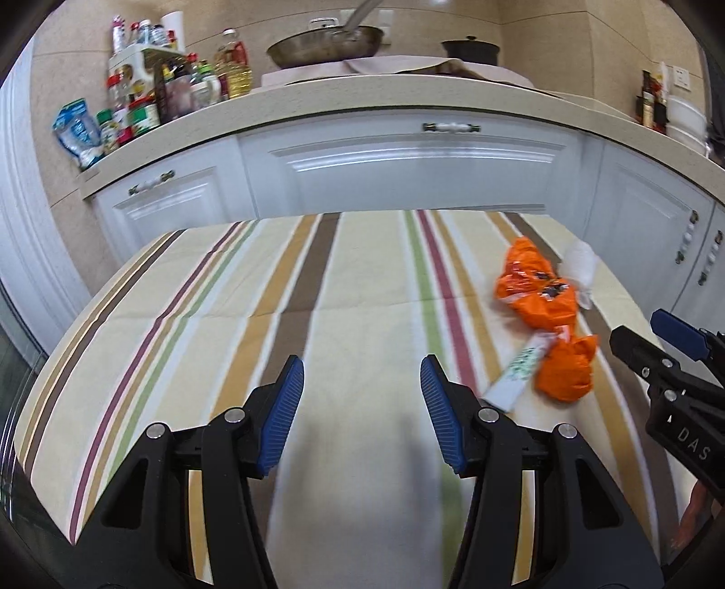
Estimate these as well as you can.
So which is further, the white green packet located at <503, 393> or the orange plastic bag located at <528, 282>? The orange plastic bag
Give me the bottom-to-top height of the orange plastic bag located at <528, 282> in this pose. 5.2 cm
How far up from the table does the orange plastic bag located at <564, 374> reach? 3.9 cm
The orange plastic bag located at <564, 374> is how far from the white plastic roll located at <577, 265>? 13.7 cm
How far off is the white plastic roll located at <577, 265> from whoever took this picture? 21.6 cm
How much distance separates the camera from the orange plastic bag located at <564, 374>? 14.1 cm
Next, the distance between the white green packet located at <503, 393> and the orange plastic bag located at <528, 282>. 9.5 cm
